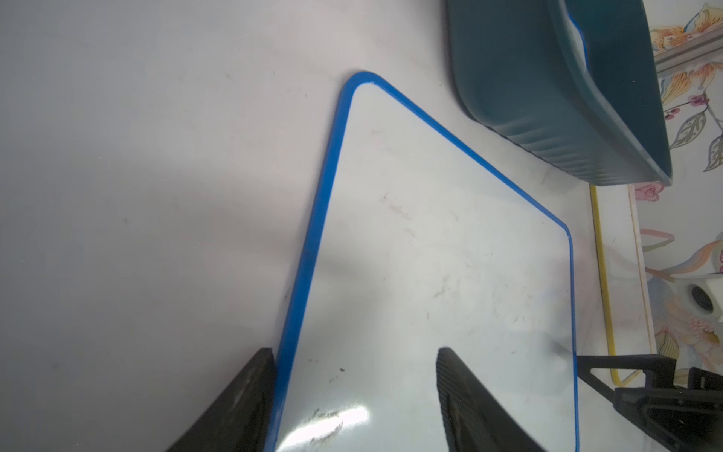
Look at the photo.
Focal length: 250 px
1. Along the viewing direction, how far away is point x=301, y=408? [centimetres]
10.2 cm.
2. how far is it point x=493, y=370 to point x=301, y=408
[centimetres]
14.0 cm.
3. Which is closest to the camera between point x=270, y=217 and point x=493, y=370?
Point x=270, y=217.
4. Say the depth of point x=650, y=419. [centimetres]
17.1 cm.
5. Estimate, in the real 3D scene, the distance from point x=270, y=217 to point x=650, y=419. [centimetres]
27.6 cm.
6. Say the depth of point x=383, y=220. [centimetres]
13.5 cm.
